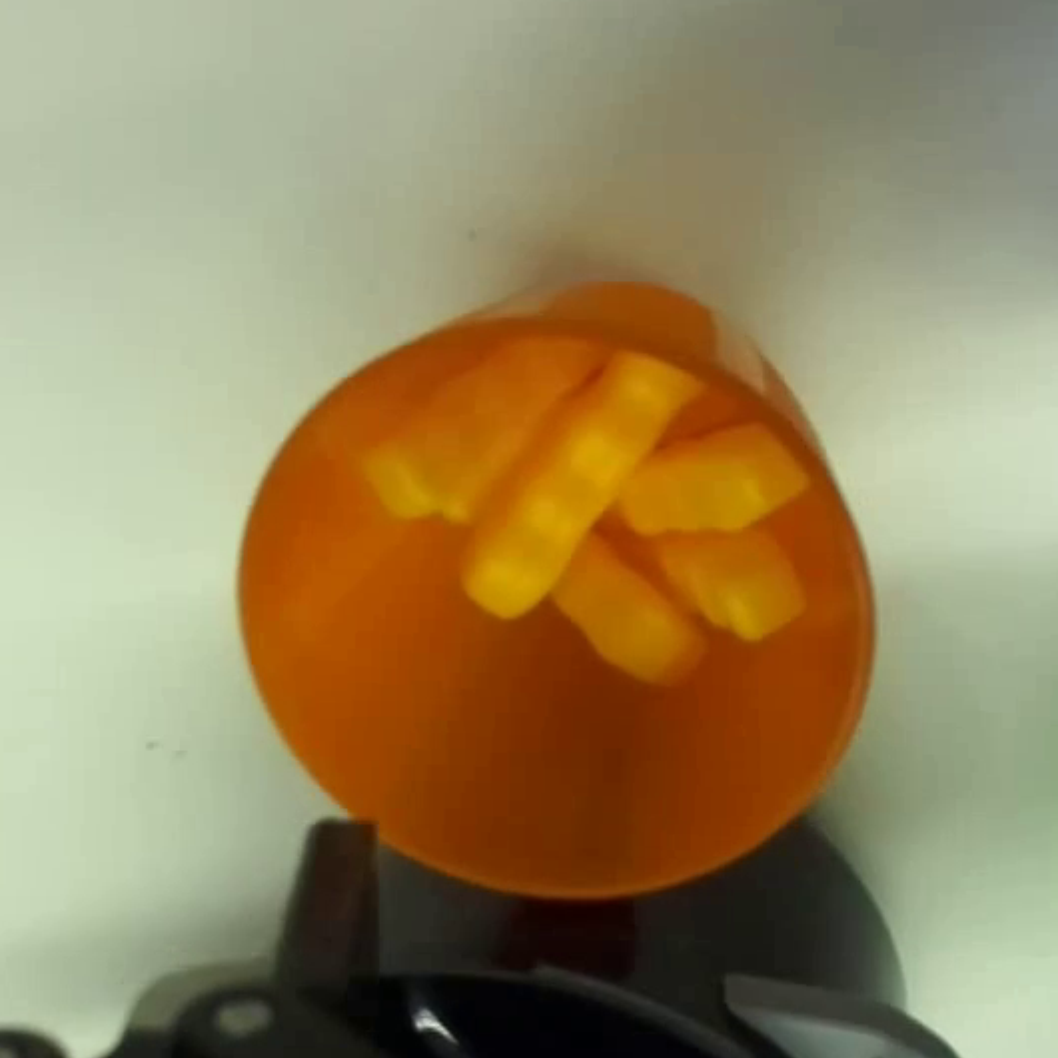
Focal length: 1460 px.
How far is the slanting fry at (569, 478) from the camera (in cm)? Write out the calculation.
Real span: about 1.4 cm
Opposite edges: (531, 450), (608, 507)
Span in pixels = sqrt((608 - 531)^2 + (507 - 450)^2) = 96 px
Depth = focal length * real span / span in pixels = 1460 * 1.4 / 96 = 21.3 cm
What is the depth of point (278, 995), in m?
0.119
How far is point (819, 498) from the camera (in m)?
0.171
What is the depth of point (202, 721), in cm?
29.7
